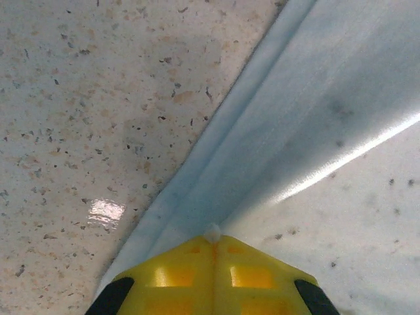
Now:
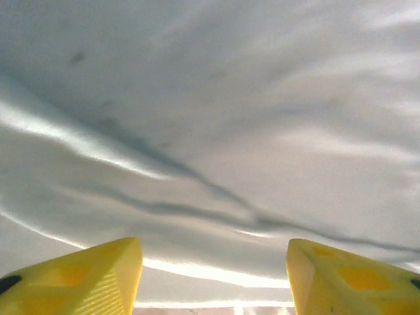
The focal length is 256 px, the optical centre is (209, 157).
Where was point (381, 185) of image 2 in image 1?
out of view
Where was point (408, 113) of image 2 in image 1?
out of view
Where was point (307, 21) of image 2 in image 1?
out of view
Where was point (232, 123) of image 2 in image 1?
out of view
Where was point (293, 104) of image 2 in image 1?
out of view
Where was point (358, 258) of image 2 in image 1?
on the gripper
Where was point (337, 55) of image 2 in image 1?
out of view
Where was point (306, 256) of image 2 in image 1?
on the gripper
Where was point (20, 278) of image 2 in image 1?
on the gripper
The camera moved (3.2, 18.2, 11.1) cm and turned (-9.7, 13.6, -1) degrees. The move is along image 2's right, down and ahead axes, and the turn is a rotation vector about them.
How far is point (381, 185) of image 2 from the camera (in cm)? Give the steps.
Same point in image 1: out of view, so can't triangulate
Depth by eye ≈ 18.9 cm
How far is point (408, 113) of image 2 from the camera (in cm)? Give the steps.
Same point in image 1: out of view, so can't triangulate
Depth by eye ≈ 16.0 cm
